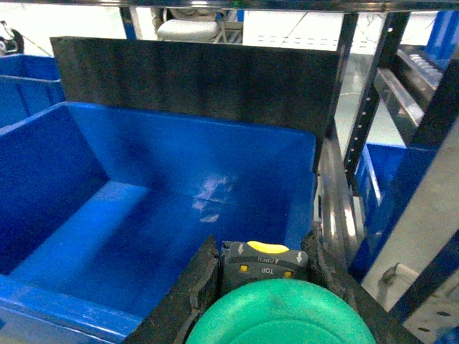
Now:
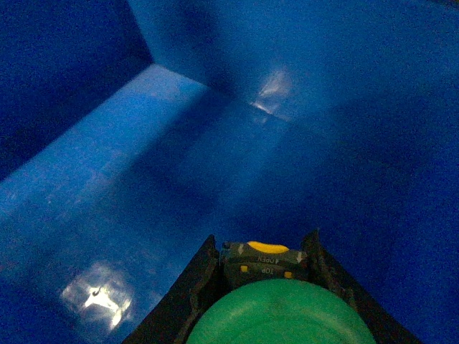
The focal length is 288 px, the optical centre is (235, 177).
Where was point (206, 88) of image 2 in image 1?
[147, 189]
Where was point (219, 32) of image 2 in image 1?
[150, 154]
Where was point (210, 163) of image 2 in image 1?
[157, 234]
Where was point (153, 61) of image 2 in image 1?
[109, 179]
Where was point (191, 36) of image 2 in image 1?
[133, 158]
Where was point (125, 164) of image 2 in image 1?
[97, 247]
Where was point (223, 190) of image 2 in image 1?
[167, 248]
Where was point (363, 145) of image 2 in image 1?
[252, 202]
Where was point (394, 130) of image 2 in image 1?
[263, 189]
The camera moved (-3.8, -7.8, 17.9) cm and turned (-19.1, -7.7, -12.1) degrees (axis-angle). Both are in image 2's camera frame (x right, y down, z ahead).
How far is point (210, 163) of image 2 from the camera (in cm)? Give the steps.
Match in image 1: (157, 234)
Lens distortion: small
With the camera's turn undone = (157, 234) rotated by (19.1, 7.7, 12.1) degrees = (198, 124)
Disparity in y = 124 - 163 = -39 px
Pixels from centre = 124 - 177 = -53 px
Depth = (focal length · move down - pixels from centre · move ahead) / disparity = (288 · (-7.8) - (-53) · 17.9) / (-39) = (-2246.4 - (-948.7)) / (-39) = -1297.7 / (-39) = 33.3 cm
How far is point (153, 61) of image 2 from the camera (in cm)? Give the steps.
Match in image 1: (109, 179)
Lens distortion: small
With the camera's turn undone = (109, 179) rotated by (19.1, 7.7, 12.1) degrees = (159, 59)
Disparity in x = 159 - 153 = 6 px, too small to triangulate
Depth ≈ 43.2 cm
